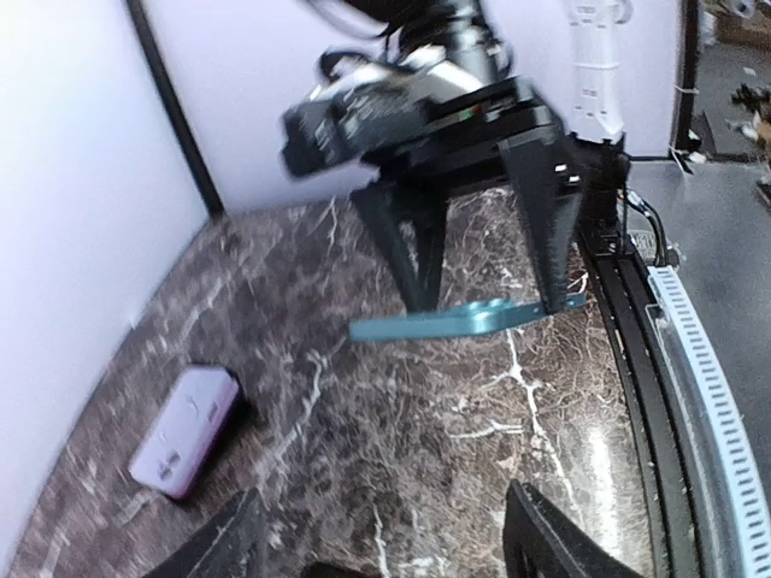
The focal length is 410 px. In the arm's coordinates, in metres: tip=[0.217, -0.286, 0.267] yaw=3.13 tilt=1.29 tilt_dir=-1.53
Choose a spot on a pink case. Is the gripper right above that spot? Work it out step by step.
Pink case: at (166, 463)
Going straight down, the gripper lands: below the image
Gap right in the image ≈ -0.258 m
Gap up in the image ≈ 0.122 m
Image right, in the arm's axes = (cos(yaw), sin(yaw)) = (cos(3.13), sin(3.13)) = (-1.000, 0.012)
Image up, in the arm's axes = (-sin(yaw), cos(yaw)) = (-0.012, -1.000)
Move = gap right * image right + gap up * image up = -0.258 * (-1.000, 0.012) + 0.122 * (-0.012, -1.000) = (0.257, -0.125) m
Target = tip + move = (0.217, -0.286) + (0.257, -0.125) = (0.474, -0.411) m
Distance to move = sqrt(0.257^2 + (-0.125)^2) = 0.286 m
Lined up (within 0.02 m)? 0.286 >= 0.02, so no
